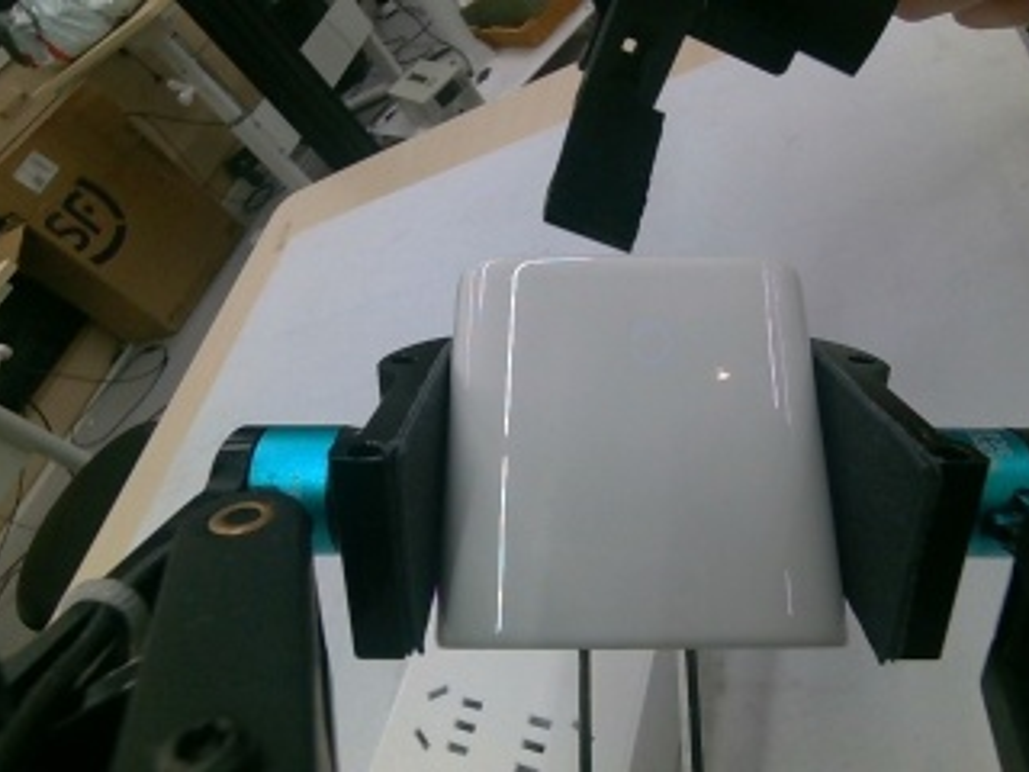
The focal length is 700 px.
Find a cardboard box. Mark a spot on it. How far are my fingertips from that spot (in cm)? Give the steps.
Where the fingertips would meet: at (622, 432), depth: about 11.4 cm
Cardboard box: at (130, 249), depth: about 229.2 cm
Ahead = object depth - fingertip depth = 229.2 - 11.4 = 217.8 cm
Right of the fingertips: about -144.2 cm
Down from the fingertips: about -46.0 cm
Straight-line distance = sqrt(ahead^2 + right^2 + down^2) = sqrt(217.8^2 + (-144.2)^2 + (-46.0)^2) = 265.2 cm
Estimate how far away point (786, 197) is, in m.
0.32
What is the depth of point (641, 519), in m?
0.07
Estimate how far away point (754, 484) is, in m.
0.08
